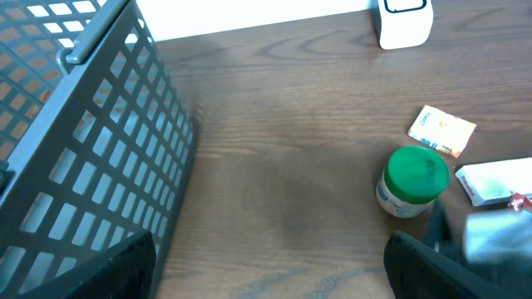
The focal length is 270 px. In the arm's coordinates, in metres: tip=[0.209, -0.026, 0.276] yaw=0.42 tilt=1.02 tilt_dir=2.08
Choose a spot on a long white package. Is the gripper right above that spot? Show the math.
Long white package: at (494, 179)
Going straight down, the gripper lands at: (300, 295)
Gap right in the picture ~ 0.259 m
Gap up in the picture ~ 0.130 m
Picture right, in the arm's axes = (cos(yaw), sin(yaw)) = (cos(0.42), sin(0.42)) = (0.913, 0.408)
Picture up, in the arm's axes = (-sin(yaw), cos(yaw)) = (-0.408, 0.913)
Move = gap right * picture right + gap up * picture up = 0.259 * (0.913, 0.408) + 0.130 * (-0.408, 0.913) = (0.183, 0.224) m
Goal = tip + move = (0.209, -0.026) + (0.183, 0.224) = (0.392, 0.198) m
Length of the move = sqrt(0.183**2 + 0.224**2) = 0.289 m
Lined up (within 0.02 m)? 0.289 >= 0.02, so no
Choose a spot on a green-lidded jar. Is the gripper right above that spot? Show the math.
Green-lidded jar: at (412, 183)
Going straight down, the gripper lands at: (300, 295)
Gap right in the picture ~ 0.137 m
Gap up in the picture ~ 0.108 m
Picture right, in the arm's axes = (cos(yaw), sin(yaw)) = (cos(0.42), sin(0.42)) = (0.913, 0.408)
Picture up, in the arm's axes = (-sin(yaw), cos(yaw)) = (-0.408, 0.913)
Move = gap right * picture right + gap up * picture up = 0.137 * (0.913, 0.408) + 0.108 * (-0.408, 0.913) = (0.081, 0.154) m
Goal = tip + move = (0.209, -0.026) + (0.081, 0.154) = (0.290, 0.128) m
Length of the move = sqrt(0.081**2 + 0.154**2) = 0.174 m
Lined up (within 0.02 m)? 0.174 >= 0.02, so no
